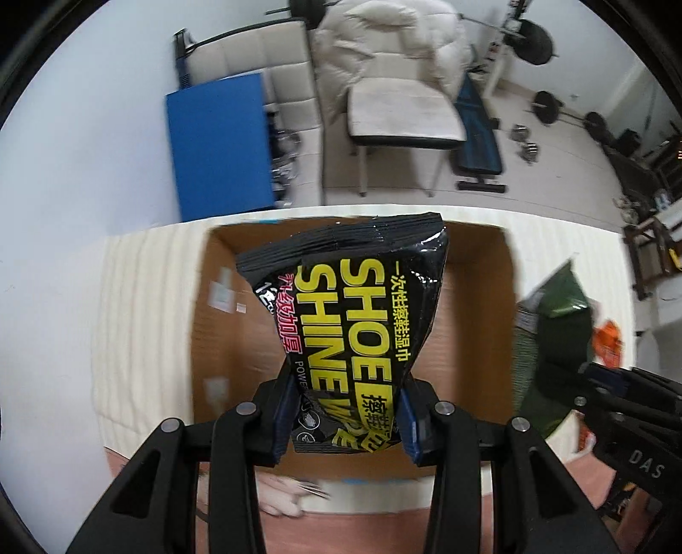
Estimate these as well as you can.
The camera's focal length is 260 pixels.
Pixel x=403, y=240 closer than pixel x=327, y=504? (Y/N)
Y
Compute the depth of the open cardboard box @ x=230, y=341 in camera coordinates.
about 29.2cm
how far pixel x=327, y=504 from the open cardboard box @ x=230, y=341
about 26.6cm
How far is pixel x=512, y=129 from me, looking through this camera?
about 116.2cm
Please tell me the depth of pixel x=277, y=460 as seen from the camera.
about 6.3cm
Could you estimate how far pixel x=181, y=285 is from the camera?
about 34.7cm
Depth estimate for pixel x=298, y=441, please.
about 11.1cm
